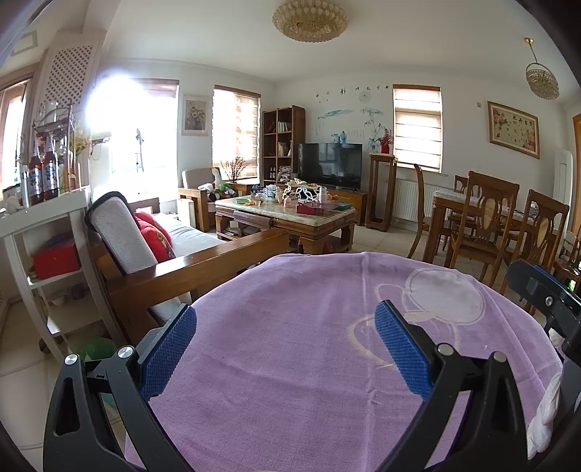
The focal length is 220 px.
estimated depth of the purple cloth seen at (290, 363) (feet) = 0.7
the coffee table seen at (286, 217) camera range (feet) = 6.1
3D distance between the coffee table seen at (286, 217) and the purple cloth seen at (290, 363) (feet) = 5.6
pixel (116, 137) z distance from camera (feet) = 7.1
larger camera distance pixel (297, 377) or pixel (252, 162) = pixel (252, 162)
less depth (pixel (437, 183) vs pixel (255, 137)) = pixel (437, 183)
pixel (279, 125) observed depth (feet) = 12.8
pixel (255, 137) ↔ pixel (279, 125) distance (feet) = 1.8
